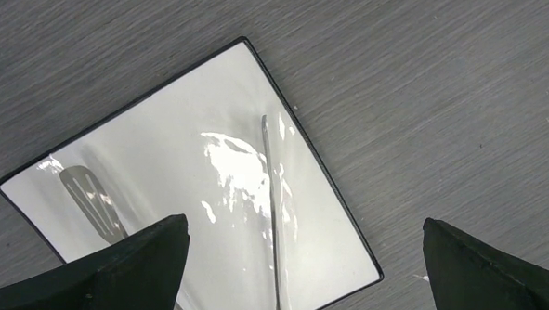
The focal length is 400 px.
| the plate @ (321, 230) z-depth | 31.5 centimeters |
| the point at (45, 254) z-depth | 34.2 centimeters |
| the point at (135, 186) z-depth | 31.9 centimeters |
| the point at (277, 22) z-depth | 31.2 centimeters |
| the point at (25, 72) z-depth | 32.3 centimeters |
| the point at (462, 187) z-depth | 32.5 centimeters |
